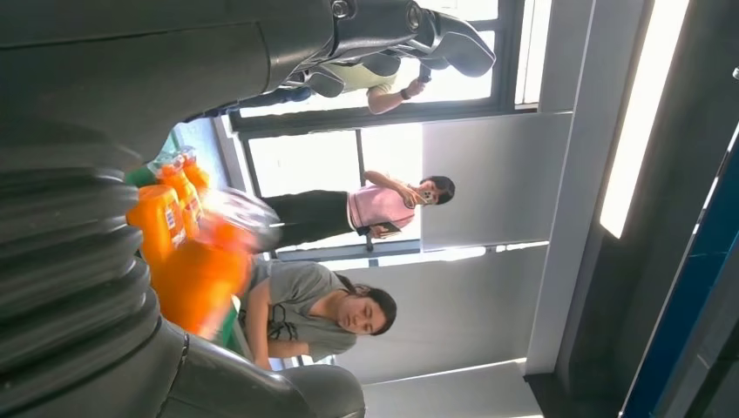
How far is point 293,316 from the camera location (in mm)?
1382

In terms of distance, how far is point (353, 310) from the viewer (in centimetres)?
135.7
